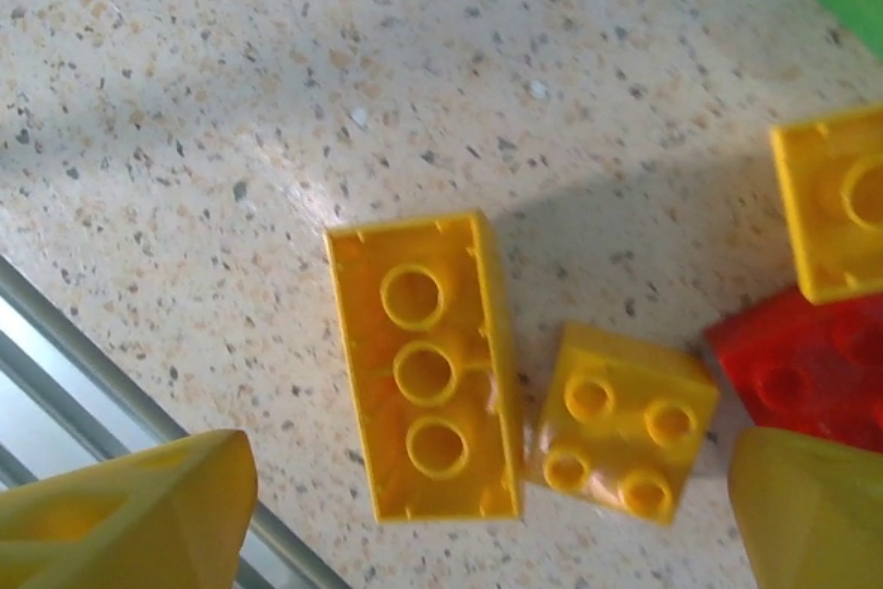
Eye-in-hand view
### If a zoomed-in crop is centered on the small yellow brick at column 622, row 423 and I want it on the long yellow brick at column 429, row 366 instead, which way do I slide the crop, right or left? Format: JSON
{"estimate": "left"}

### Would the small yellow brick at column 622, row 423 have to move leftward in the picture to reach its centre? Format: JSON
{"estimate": "yes"}

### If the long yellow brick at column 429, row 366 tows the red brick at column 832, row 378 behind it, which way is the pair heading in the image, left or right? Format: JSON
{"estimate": "left"}

